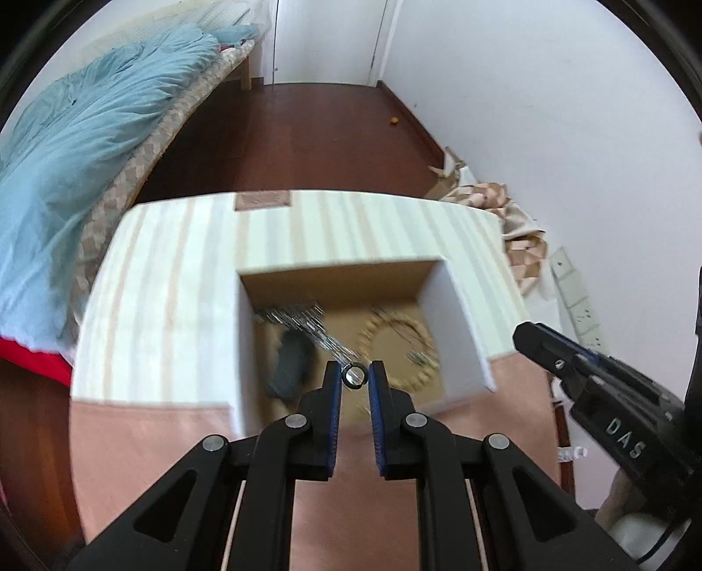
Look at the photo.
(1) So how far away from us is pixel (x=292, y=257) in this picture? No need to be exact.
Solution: Around 29 centimeters
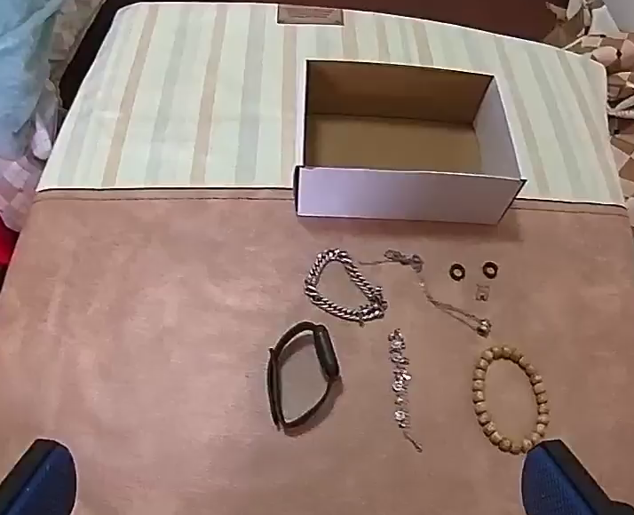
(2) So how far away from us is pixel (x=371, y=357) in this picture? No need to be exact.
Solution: Around 41 centimeters
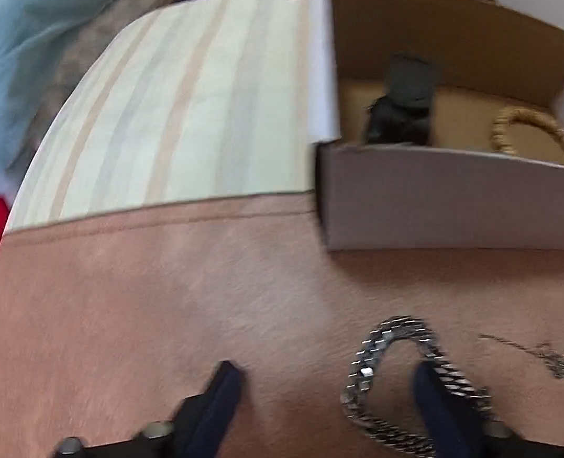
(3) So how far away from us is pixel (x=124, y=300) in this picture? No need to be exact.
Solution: Around 14 centimeters
